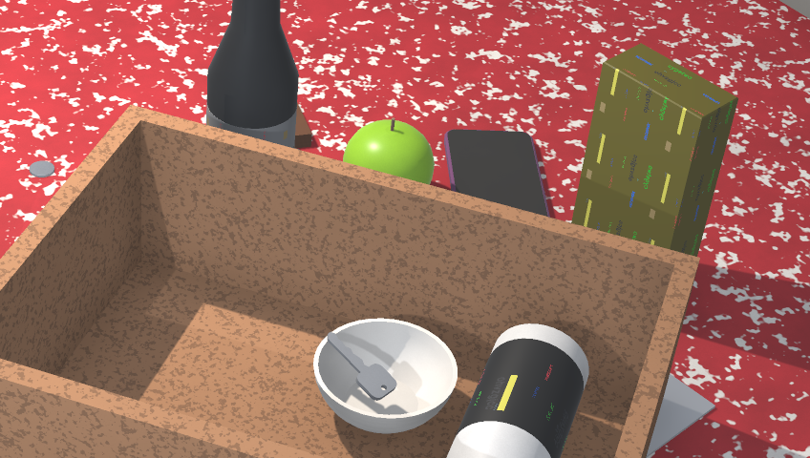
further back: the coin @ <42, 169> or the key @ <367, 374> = coin
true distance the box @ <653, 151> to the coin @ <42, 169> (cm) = 45
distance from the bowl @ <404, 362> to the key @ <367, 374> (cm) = 4
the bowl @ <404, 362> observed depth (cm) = 108
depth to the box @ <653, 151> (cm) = 109
